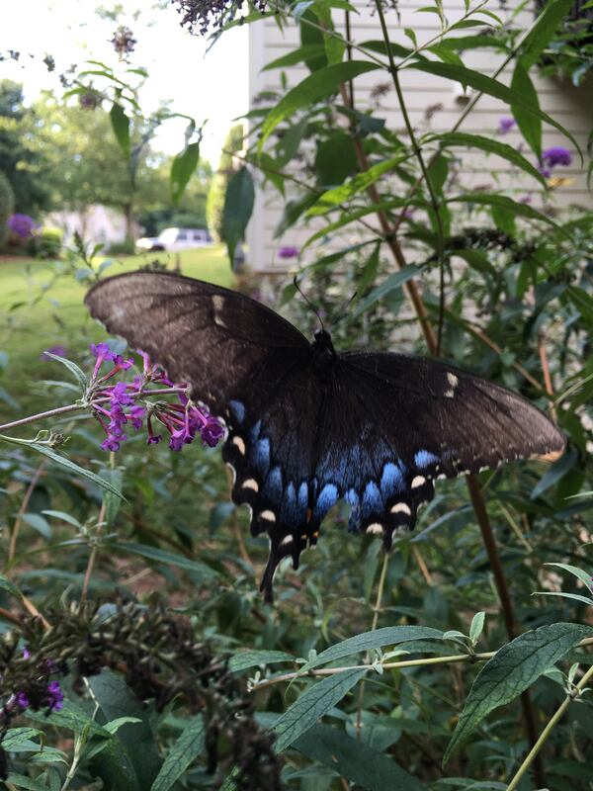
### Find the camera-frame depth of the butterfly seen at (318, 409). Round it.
23 centimeters.

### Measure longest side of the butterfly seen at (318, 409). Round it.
10 centimeters.

